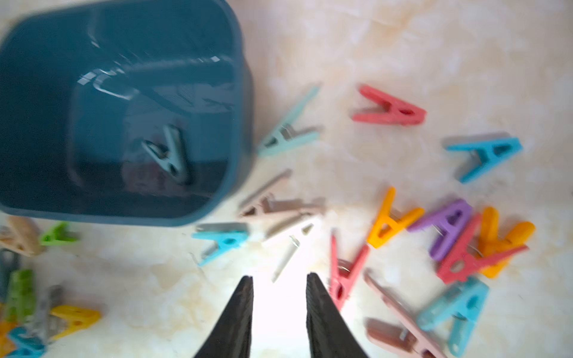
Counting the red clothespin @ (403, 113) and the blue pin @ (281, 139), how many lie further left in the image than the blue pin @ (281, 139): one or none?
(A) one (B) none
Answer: (B)
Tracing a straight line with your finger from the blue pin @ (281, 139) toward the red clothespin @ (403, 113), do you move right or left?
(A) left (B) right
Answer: (B)
